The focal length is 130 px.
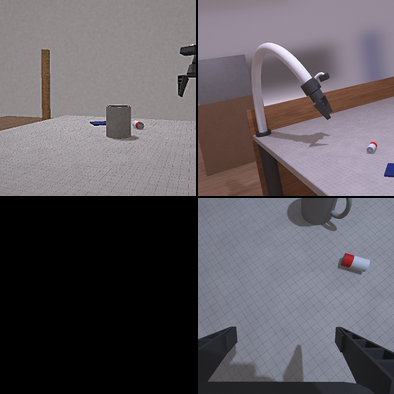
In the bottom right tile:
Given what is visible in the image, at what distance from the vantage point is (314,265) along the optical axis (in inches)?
11.47

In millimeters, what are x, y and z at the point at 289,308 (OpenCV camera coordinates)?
(-14, 25, 270)

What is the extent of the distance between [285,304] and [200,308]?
176mm

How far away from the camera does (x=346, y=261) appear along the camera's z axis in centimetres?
26.8

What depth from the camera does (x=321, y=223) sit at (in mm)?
313

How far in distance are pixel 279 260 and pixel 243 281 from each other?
0.295 ft

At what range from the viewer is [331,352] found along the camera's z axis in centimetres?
24.9

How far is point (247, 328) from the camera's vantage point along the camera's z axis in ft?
0.859

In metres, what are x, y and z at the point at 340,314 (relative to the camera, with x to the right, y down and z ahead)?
(0.089, 0.037, 0.265)

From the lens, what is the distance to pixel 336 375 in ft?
0.786

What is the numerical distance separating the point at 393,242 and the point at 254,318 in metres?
0.352

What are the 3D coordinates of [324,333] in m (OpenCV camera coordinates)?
(0.055, 0.073, 0.257)

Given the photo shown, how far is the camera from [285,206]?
330mm

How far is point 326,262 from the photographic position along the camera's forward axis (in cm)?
29.3

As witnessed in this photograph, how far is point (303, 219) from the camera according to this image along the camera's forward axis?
1.051 ft

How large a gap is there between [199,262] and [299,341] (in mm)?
279

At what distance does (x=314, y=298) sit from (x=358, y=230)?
0.194 metres
